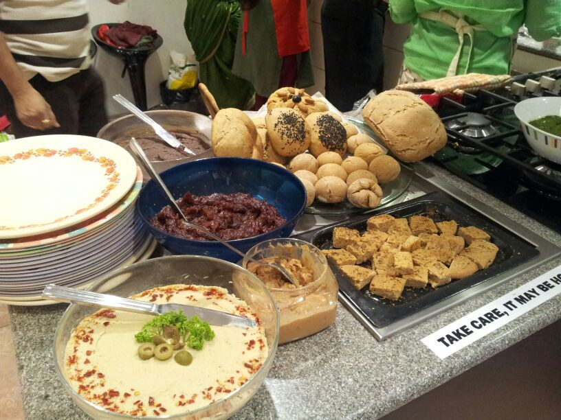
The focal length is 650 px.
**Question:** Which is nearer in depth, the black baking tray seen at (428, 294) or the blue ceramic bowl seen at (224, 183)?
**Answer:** The black baking tray

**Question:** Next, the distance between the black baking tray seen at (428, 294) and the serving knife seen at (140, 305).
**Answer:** 35.0 cm

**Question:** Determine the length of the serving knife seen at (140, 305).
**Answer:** 22.7 cm

